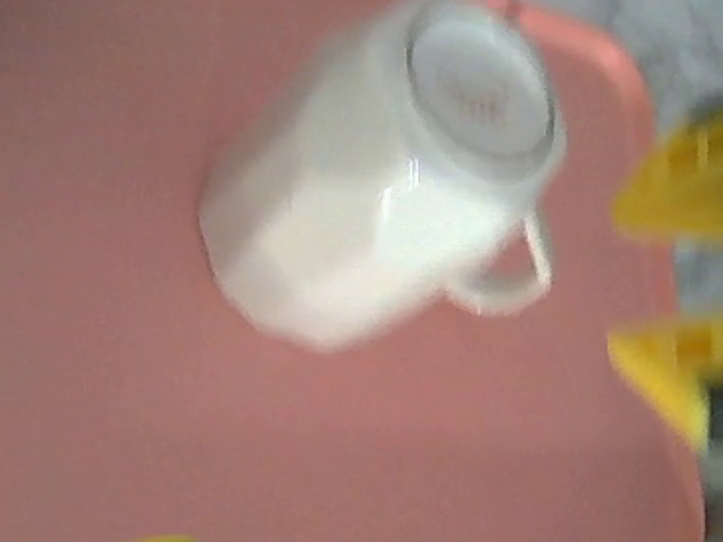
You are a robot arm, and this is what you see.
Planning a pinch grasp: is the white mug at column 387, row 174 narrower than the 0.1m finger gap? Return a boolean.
True
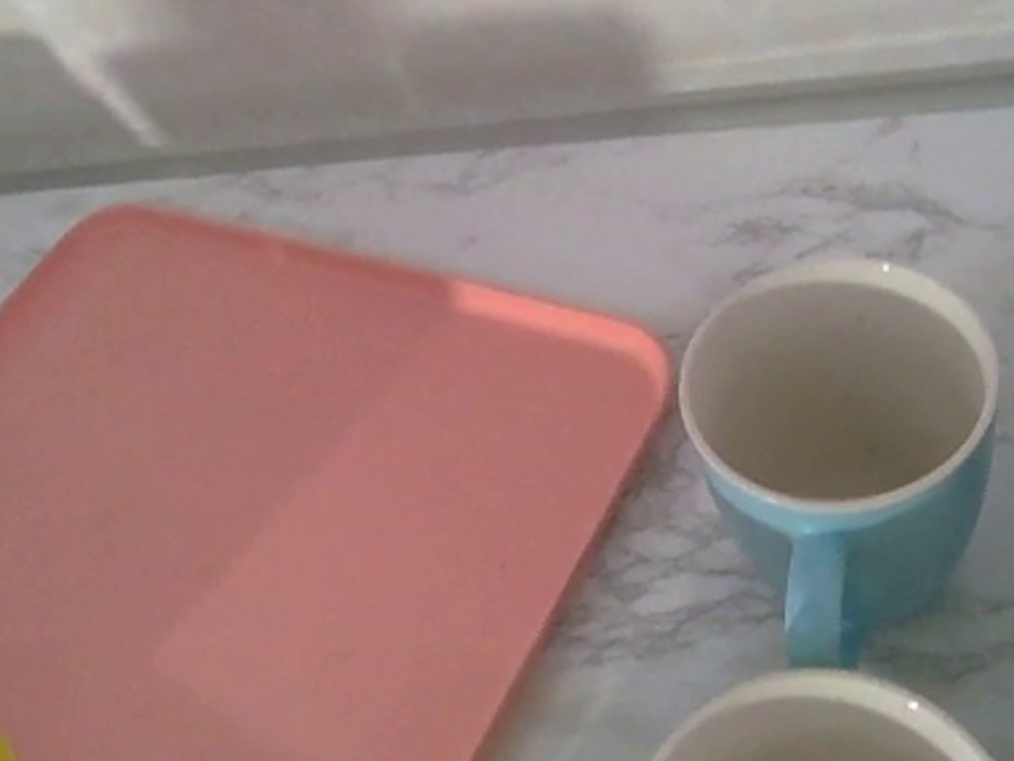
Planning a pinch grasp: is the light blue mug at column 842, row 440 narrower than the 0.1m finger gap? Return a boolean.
True
